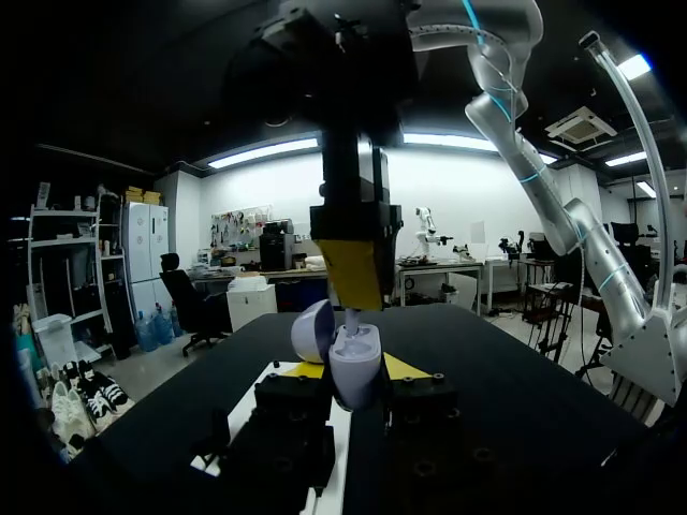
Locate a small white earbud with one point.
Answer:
(349,319)

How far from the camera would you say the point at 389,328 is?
0.562m

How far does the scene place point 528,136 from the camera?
2581mm

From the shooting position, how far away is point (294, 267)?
2841mm

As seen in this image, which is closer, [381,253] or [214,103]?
[381,253]

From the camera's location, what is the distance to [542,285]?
0.837 m

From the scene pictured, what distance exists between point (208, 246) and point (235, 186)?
1.104m

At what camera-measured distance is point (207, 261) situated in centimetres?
307.4

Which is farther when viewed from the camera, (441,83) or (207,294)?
(207,294)

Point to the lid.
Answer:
(312, 330)

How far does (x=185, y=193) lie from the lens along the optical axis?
9.102ft

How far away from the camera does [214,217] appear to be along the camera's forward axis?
3.189 meters

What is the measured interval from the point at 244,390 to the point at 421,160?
351.1 cm

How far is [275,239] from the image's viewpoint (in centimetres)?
263.8

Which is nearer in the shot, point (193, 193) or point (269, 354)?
point (269, 354)

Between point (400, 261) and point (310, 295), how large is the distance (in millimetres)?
1210

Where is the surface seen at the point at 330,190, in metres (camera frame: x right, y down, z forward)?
(-0.011, -0.029, 0.079)

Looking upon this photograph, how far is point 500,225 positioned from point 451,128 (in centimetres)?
168.0

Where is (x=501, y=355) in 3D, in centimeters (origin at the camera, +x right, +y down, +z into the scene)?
(26.7, 16.0, 34.2)
